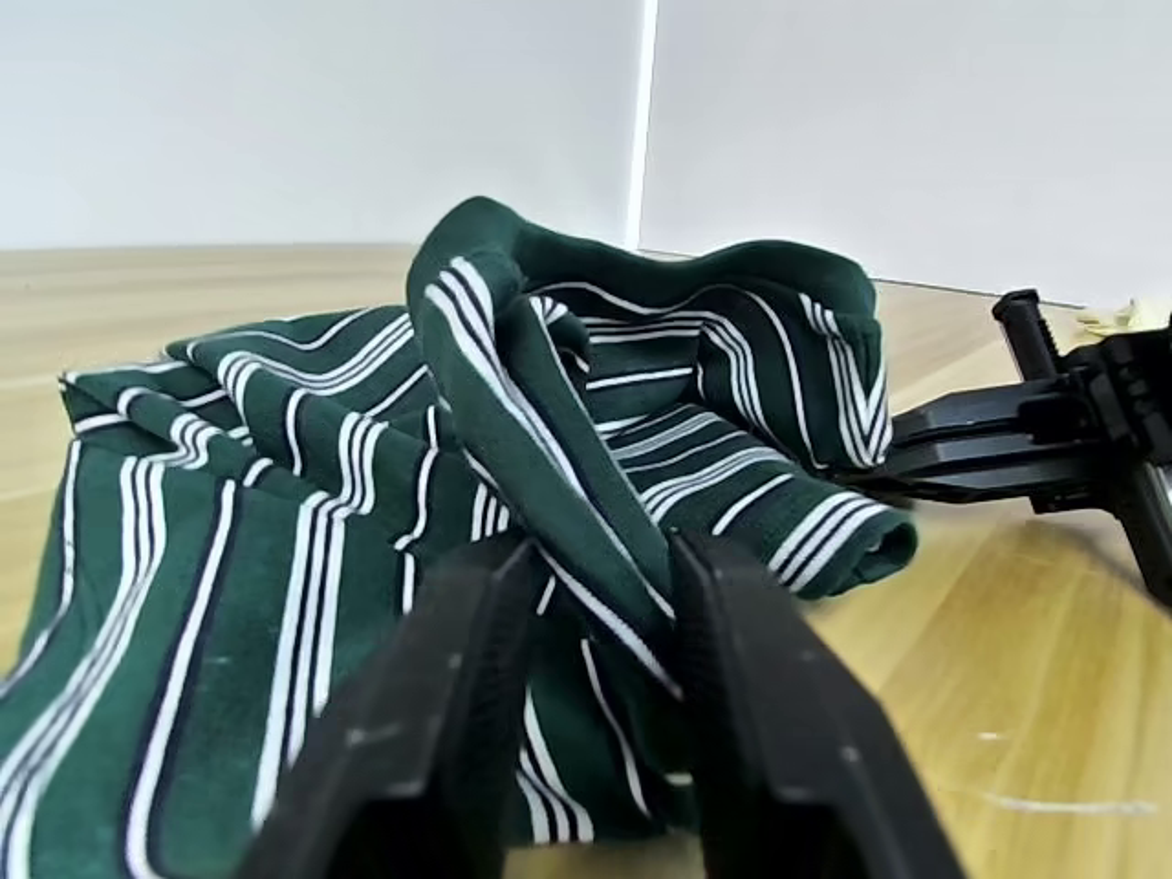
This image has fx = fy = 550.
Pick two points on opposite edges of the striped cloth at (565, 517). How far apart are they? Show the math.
Real size ~ 18.8 cm
Endpoints: (43, 567), (849, 491)
Size in pixels = sqrt((849 - 43)**2 + (567 - 491)**2) = 810 px
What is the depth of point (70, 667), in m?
0.099
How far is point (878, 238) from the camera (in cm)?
74.2
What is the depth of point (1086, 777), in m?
0.113
